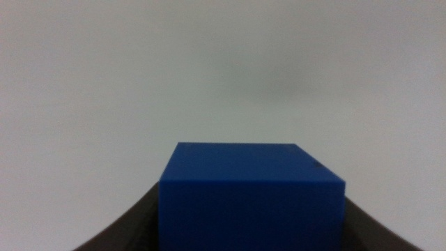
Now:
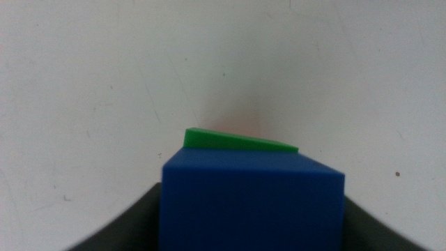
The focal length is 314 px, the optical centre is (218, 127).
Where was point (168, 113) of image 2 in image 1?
out of view
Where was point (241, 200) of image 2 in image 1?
moved
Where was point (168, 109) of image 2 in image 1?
out of view
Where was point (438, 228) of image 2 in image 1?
out of view
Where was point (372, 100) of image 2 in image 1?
out of view
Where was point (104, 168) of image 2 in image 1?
out of view
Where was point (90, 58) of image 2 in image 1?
out of view
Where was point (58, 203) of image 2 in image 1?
out of view
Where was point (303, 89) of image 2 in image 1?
out of view
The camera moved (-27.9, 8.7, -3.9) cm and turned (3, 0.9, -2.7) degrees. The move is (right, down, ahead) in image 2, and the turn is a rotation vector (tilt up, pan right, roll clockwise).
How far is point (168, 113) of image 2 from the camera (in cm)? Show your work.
Match in image 1: out of view, so can't triangulate
Depth ≈ 22.6 cm
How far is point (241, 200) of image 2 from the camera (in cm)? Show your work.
Match in image 1: it moved, so can't triangulate
Depth ≈ 9.4 cm
